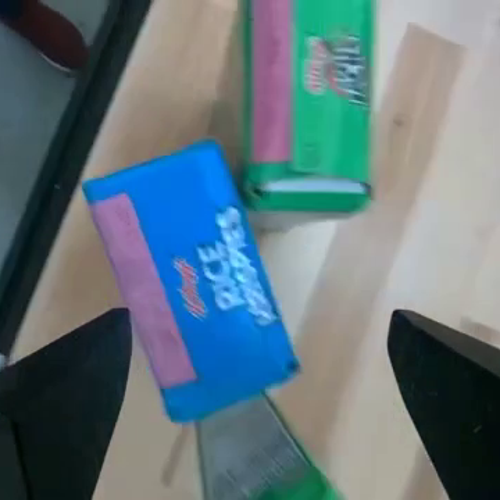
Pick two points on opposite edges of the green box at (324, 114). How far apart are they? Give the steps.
Physical span ≈ 3.6 cm
Edges: (243, 114), (370, 114)
Apparent span = 370 - 243 = 127 px
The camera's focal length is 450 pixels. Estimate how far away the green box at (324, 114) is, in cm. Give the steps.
Depth = focal length × physical span / apparent span = 450 × 3.6 / 127 = 12.8 cm
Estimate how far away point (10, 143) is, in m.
1.02
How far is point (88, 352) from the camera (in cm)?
8.0
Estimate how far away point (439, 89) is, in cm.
26.3
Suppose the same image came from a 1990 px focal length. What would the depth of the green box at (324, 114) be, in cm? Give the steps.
Depth = focal length × physical span / apparent span = 1990 × 3.6 / 127 = 56.4 cm
